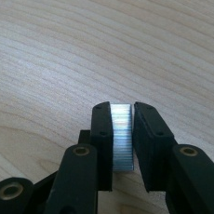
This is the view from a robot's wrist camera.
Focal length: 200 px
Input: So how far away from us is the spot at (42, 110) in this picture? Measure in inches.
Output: 4.7 in
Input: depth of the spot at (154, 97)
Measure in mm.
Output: 120 mm
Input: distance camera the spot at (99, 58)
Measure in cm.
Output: 12.6 cm
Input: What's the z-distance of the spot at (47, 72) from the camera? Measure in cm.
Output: 12.4 cm
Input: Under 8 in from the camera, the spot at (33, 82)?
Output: yes
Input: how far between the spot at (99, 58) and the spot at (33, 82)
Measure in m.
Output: 0.044 m
